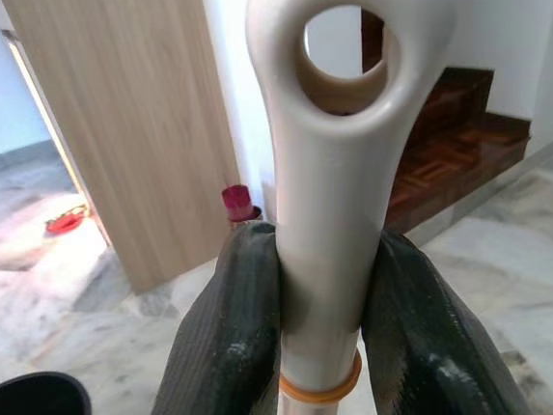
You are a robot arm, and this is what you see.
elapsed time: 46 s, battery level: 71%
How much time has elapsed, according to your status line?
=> 46 s
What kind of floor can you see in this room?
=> It is a pale, marble-like floor with grey patches.
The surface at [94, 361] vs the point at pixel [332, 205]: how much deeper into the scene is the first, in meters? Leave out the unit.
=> 0.972
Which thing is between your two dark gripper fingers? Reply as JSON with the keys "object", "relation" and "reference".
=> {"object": "white rod with a hole in its end", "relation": "between", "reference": "dark gripper fingers"}
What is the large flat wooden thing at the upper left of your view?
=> A light wood door
